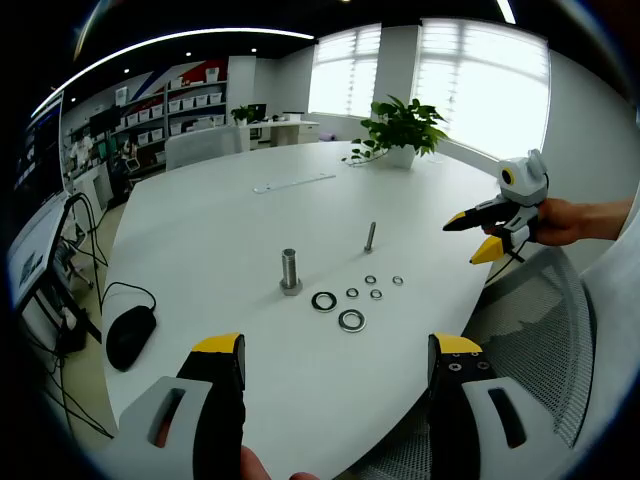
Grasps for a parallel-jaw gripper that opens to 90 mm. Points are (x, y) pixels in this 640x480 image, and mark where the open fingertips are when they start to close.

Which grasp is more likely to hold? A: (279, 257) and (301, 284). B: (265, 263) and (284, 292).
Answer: A

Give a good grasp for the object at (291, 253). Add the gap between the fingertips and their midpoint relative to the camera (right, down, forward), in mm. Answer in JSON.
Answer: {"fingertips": [[277, 266], [302, 274]], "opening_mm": 38, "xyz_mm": [-58, 35, 282]}

